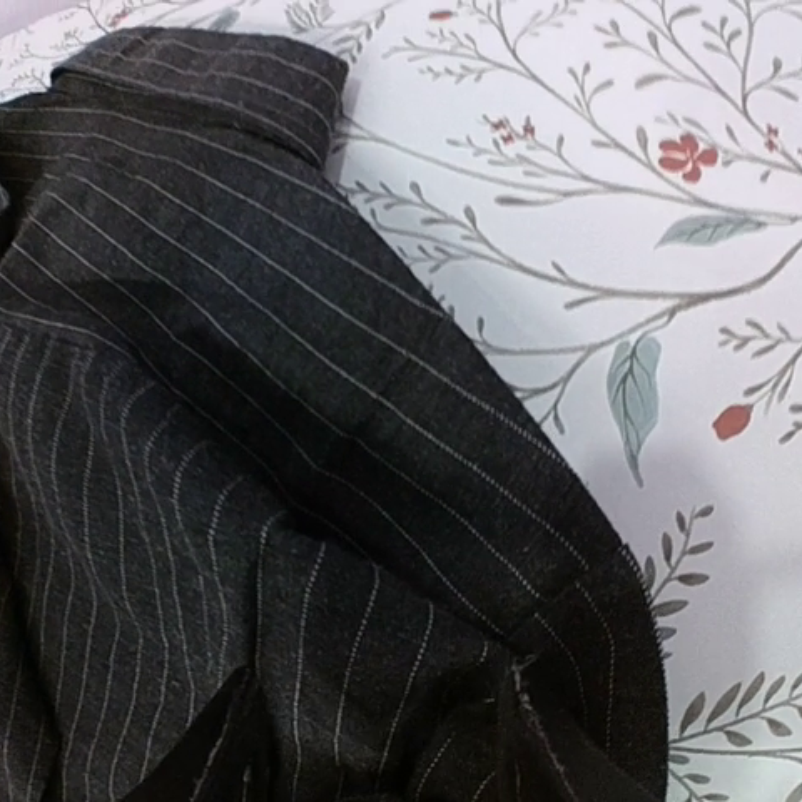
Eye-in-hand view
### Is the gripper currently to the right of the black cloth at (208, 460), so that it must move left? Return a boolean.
True

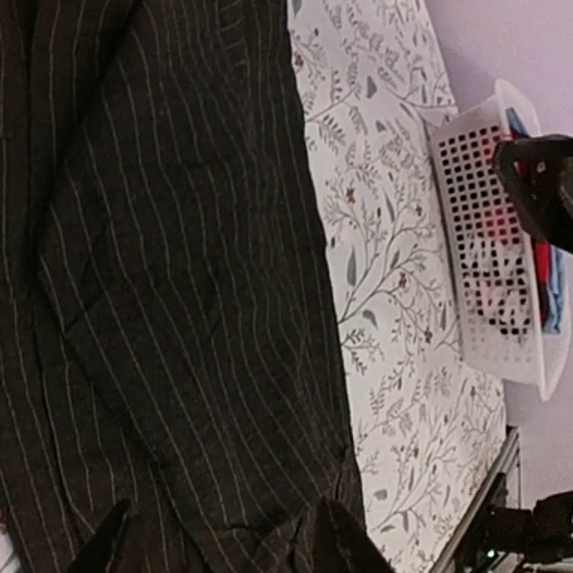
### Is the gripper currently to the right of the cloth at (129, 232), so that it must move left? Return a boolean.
True

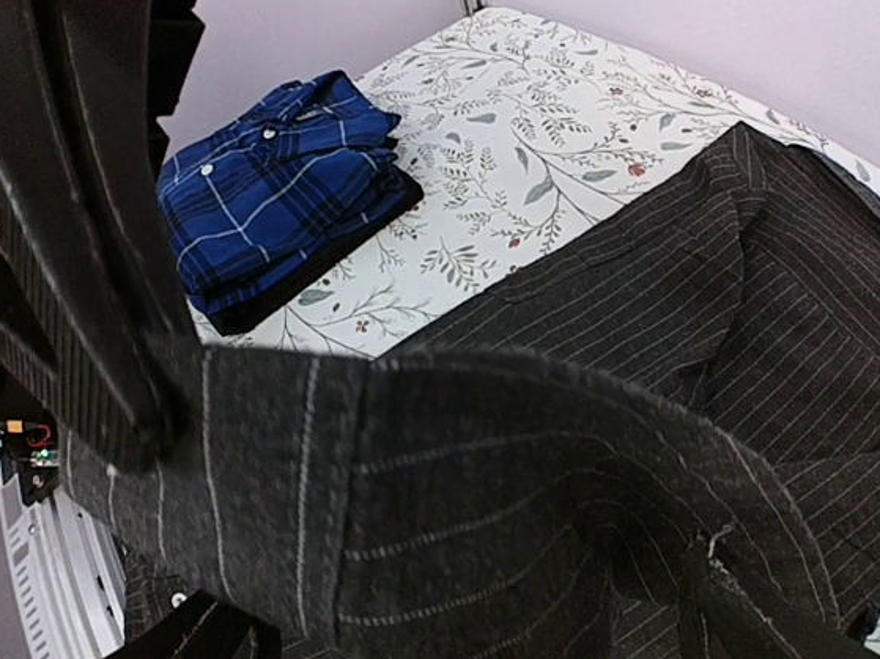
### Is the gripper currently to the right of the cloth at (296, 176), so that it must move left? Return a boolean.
True

